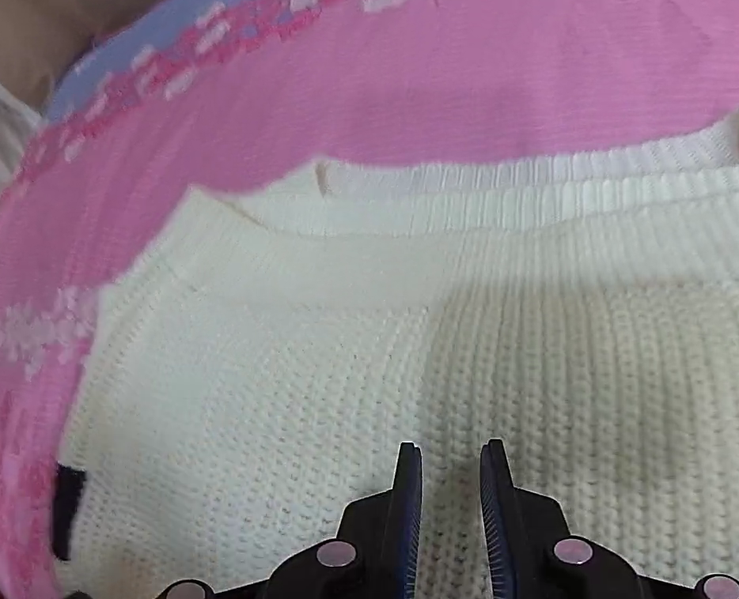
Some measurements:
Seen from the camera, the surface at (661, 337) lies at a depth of 125 mm.
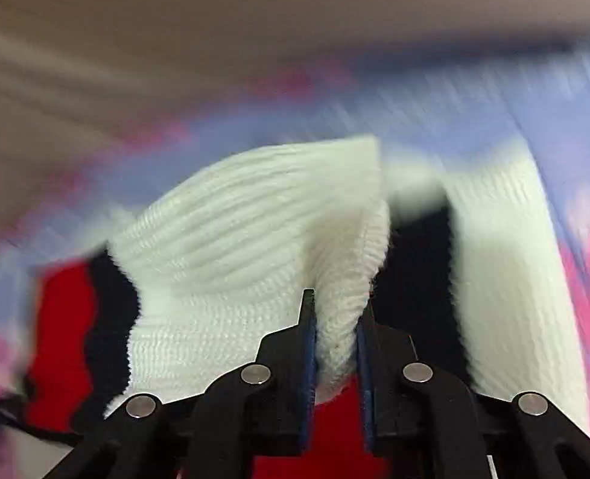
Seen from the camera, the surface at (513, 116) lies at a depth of 213 mm.
